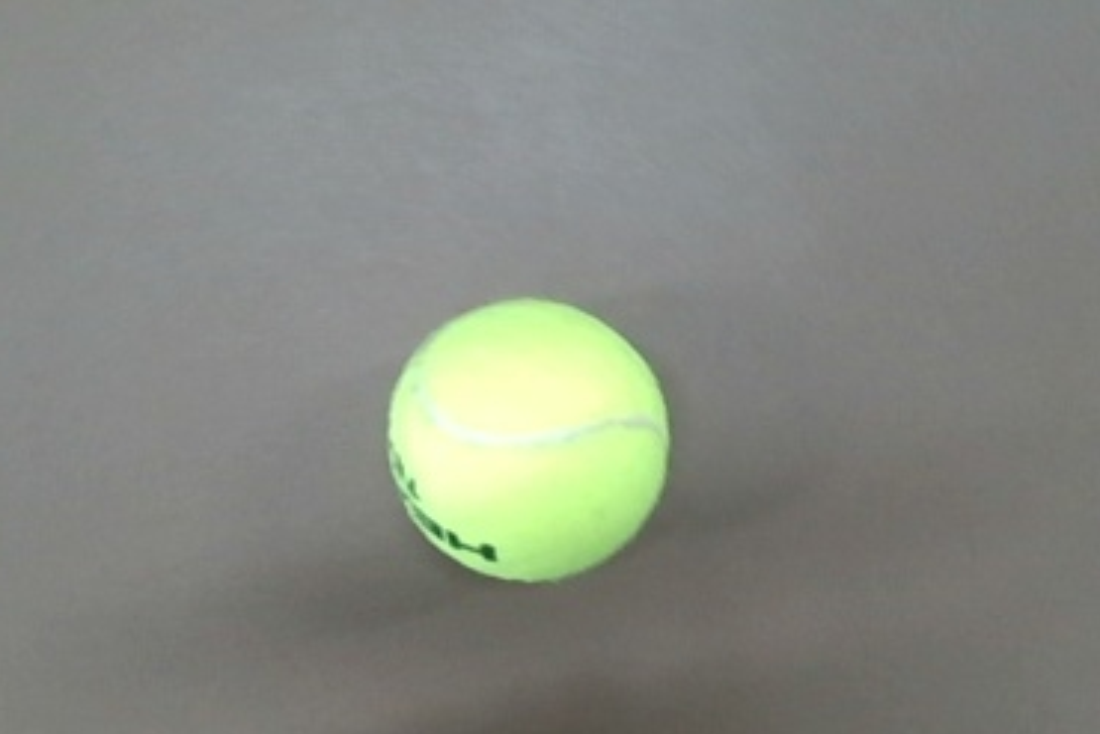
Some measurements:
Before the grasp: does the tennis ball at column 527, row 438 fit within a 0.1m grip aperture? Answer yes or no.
Yes.
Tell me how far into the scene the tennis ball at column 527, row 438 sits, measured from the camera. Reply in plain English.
It's roughly 0.238m from the lens.
